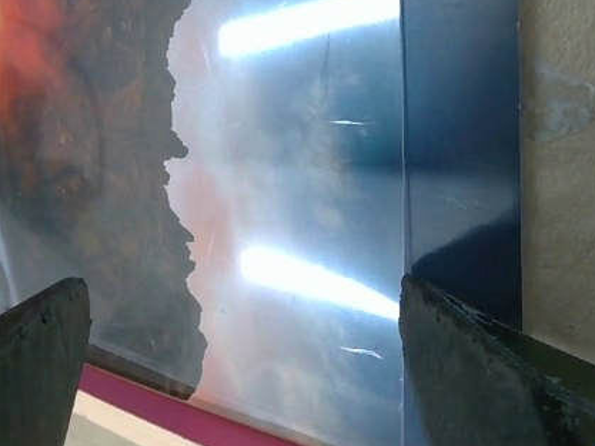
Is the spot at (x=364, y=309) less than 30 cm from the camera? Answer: yes
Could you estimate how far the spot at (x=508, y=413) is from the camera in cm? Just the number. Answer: 9.0
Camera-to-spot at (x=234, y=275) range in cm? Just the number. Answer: 18.4
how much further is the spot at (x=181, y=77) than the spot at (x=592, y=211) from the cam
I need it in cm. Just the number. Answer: 3.8
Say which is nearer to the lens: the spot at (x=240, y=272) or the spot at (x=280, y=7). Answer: spot at (x=280, y=7)
